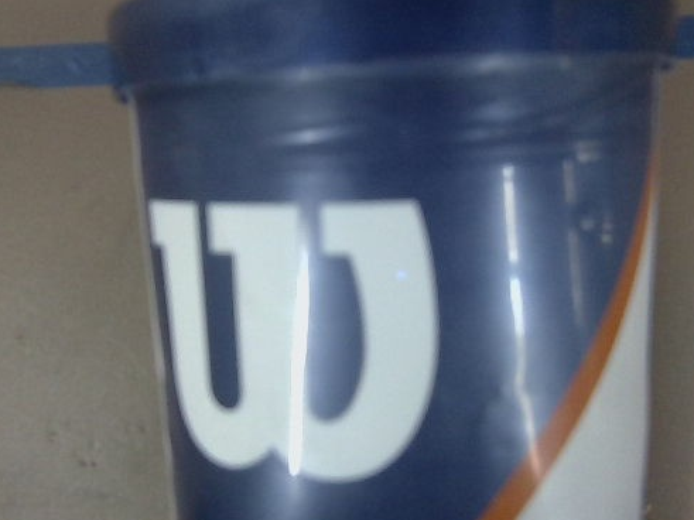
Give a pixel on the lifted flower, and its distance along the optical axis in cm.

no lifted flower in view

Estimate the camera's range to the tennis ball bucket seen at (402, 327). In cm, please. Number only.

8.8

